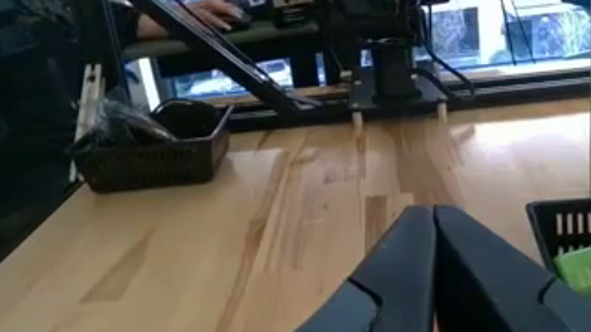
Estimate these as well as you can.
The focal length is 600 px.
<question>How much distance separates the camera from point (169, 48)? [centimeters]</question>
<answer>110.6</answer>
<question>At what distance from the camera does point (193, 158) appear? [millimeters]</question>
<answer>631</answer>
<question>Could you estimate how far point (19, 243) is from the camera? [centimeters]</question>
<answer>58.6</answer>
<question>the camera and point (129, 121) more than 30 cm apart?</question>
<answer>Yes.</answer>
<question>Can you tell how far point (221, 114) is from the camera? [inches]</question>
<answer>27.1</answer>
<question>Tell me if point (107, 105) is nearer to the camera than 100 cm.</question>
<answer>Yes.</answer>
